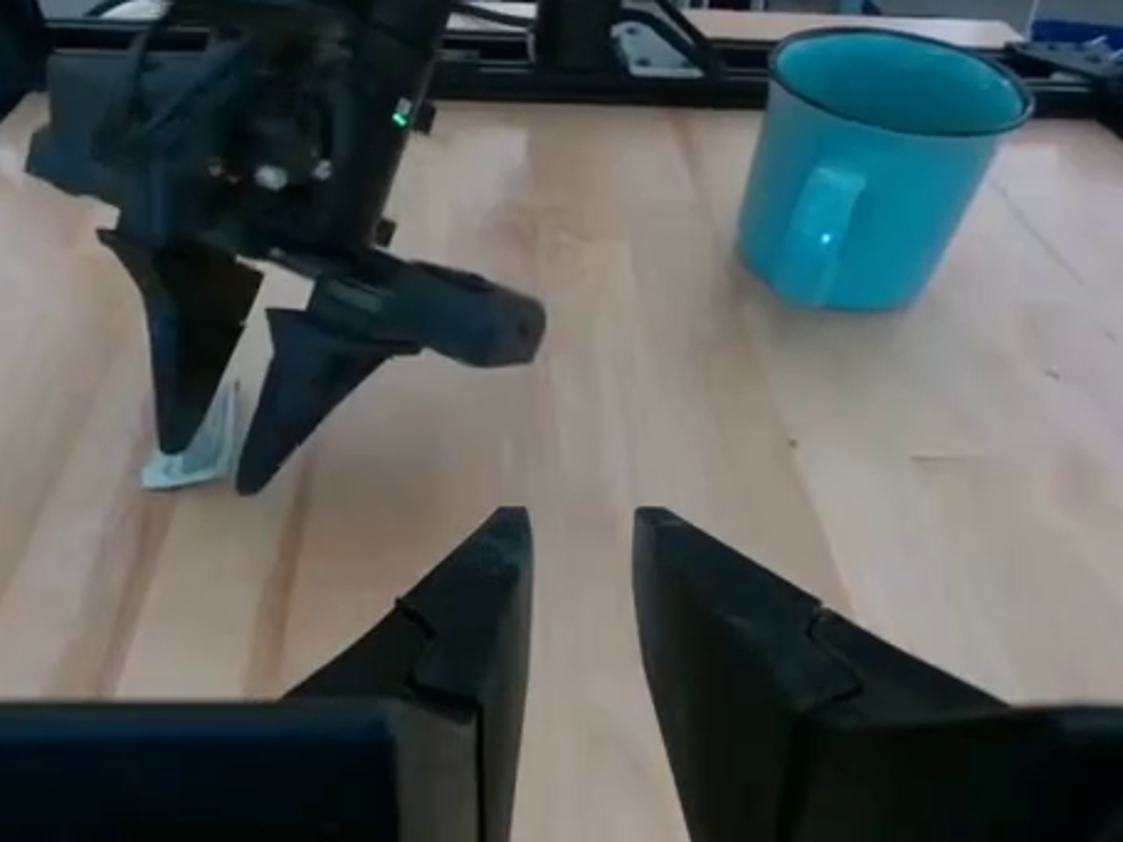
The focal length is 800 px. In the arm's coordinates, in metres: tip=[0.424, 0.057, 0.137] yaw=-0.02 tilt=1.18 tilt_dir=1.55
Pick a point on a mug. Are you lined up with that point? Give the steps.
Mug: at (926, 92)
Where the gripper would land if it went straight down: below the picture
Gap right in the picture ≈ 0.188 m
Gap up in the picture ≈ 0.304 m
Picture right, in the arm's axes = (cos(yaw), sin(yaw)) = (cos(-0.02), sin(-0.02)) = (1.000, -0.020)
Picture up, in the arm's axes = (-sin(yaw), cos(yaw)) = (0.020, 1.000)
Move = gap right * picture right + gap up * picture up = 0.188 * (1.000, -0.020) + 0.304 * (0.020, 1.000) = (0.194, 0.300) m
Goal = tip + move = (0.424, 0.057) + (0.194, 0.300) = (0.618, 0.357) m
Length of the move = sqrt(0.194^2 + 0.300^2) = 0.357 m
Lined up (within 0.02 m)? 0.357 >= 0.02, so no
